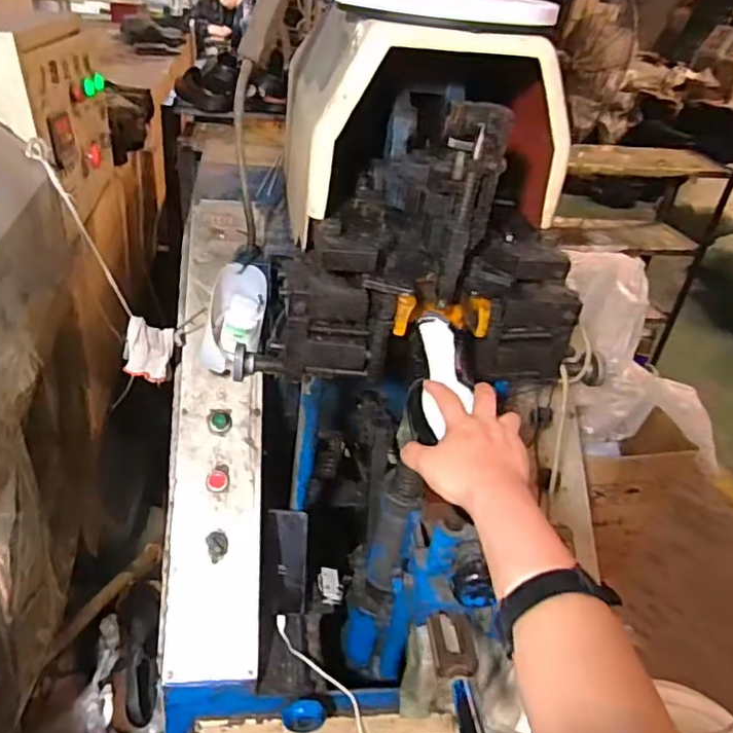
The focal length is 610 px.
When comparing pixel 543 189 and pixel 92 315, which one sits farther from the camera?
pixel 92 315

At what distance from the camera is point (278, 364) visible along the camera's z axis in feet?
2.481

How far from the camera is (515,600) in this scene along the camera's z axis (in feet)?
1.478

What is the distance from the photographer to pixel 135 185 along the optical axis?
148.3cm

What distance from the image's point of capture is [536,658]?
0.406m

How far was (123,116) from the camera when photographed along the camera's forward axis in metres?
1.347

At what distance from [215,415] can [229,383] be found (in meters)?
0.053

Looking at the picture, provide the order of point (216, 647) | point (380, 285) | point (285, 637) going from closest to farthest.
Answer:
point (380, 285) → point (216, 647) → point (285, 637)

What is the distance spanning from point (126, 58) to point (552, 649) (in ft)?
9.023

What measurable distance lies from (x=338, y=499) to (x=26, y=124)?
79.8 cm

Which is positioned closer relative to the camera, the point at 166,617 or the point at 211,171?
the point at 166,617

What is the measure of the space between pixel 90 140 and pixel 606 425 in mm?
1137

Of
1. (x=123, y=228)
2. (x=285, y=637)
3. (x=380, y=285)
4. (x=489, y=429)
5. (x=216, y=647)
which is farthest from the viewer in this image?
(x=123, y=228)

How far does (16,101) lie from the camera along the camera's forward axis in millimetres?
769

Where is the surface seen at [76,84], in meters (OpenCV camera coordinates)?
(-0.461, -0.448, 0.938)

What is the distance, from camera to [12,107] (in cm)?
77.2

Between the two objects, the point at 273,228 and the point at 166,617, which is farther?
the point at 273,228

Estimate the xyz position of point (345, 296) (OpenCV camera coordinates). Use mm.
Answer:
(-25, -82, 714)

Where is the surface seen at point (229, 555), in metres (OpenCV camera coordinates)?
(-0.197, 0.270, 0.874)

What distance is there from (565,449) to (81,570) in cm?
95.6

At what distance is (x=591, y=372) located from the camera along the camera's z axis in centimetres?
85.2

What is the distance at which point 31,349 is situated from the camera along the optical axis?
714mm

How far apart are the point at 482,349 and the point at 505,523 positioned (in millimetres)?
333
